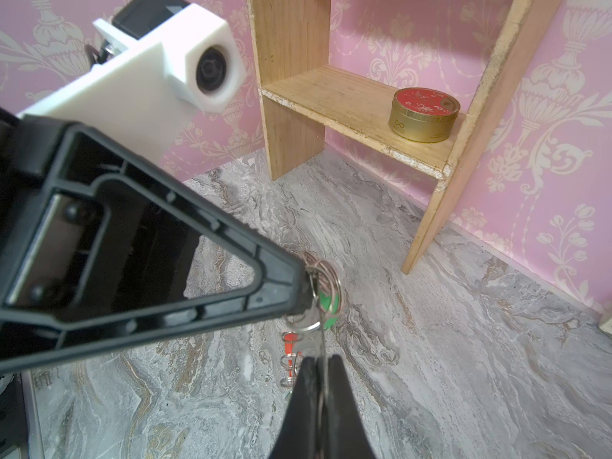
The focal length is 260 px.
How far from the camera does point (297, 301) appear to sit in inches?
3.22

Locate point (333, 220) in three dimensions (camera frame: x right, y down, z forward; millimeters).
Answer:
(64, -20, 576)

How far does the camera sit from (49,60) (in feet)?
1.55

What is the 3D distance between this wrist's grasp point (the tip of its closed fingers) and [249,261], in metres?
0.05

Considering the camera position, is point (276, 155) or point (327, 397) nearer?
point (327, 397)

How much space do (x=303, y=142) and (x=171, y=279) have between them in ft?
2.01

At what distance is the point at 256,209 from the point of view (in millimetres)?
601

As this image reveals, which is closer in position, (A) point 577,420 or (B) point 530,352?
(A) point 577,420

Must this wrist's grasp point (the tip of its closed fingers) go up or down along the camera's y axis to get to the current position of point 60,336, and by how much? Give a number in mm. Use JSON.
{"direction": "up", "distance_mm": 23}

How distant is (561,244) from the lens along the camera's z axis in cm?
43.3

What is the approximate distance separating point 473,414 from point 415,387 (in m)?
0.08

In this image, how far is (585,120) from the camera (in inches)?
13.45

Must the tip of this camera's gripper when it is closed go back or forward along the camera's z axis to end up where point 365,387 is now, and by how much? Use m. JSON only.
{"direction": "forward", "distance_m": 0.268}

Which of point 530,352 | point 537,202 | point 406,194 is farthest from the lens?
point 406,194

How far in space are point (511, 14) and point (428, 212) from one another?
0.22 m

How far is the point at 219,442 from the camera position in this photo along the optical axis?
33.1 centimetres

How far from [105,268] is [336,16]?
690 mm

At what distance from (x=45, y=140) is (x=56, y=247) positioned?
0.094ft

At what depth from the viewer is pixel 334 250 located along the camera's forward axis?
0.52m

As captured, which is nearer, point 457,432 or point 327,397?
point 327,397

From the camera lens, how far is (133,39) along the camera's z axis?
4.31 inches

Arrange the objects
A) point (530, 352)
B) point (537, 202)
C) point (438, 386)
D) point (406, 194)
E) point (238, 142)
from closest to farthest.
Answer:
1. point (438, 386)
2. point (530, 352)
3. point (537, 202)
4. point (406, 194)
5. point (238, 142)

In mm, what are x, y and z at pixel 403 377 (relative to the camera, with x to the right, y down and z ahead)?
(142, 201, 369)

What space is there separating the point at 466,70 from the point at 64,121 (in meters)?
0.55

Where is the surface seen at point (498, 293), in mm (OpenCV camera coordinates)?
(352, 109, 450)

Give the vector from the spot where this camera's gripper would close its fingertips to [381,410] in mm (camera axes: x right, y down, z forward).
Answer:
(98, 179, 249)

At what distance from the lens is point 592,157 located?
35.3 centimetres
